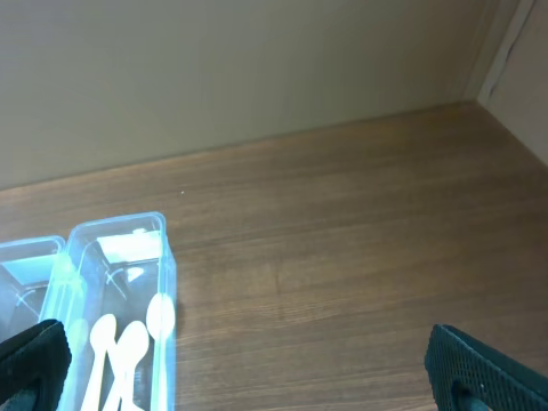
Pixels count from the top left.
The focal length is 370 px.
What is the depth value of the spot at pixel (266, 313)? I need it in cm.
Approx. 49.4 cm.

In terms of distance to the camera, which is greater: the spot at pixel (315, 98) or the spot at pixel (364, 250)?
The spot at pixel (315, 98).

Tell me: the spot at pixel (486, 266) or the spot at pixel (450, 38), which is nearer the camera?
The spot at pixel (486, 266).

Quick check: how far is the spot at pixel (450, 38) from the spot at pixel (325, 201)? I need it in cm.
Approx. 36.3 cm.

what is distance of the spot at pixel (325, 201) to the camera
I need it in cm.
Approx. 62.2 cm.

